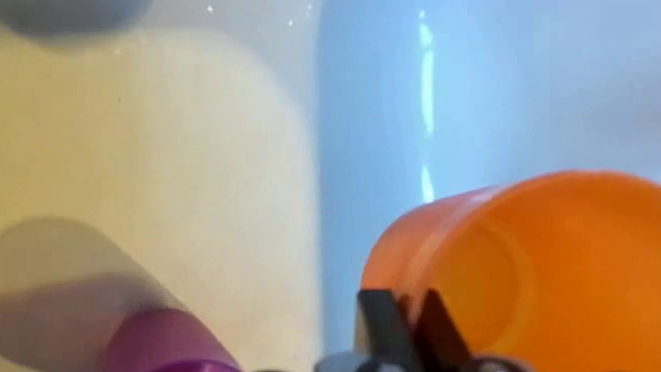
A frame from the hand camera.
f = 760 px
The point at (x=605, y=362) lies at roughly 21.3 cm from the camera.
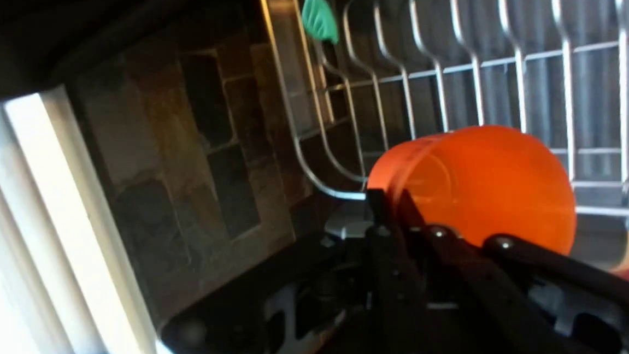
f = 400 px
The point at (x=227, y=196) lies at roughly 43.3 cm from the camera.
